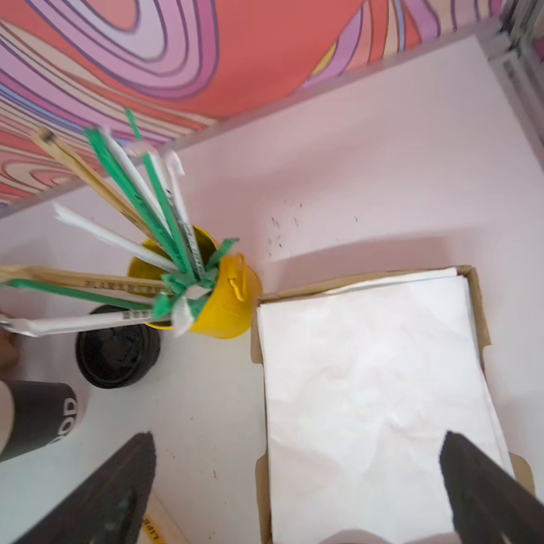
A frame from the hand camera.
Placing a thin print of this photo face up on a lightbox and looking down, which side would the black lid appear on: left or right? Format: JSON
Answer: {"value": "left"}
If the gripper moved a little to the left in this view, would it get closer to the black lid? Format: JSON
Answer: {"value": "yes"}
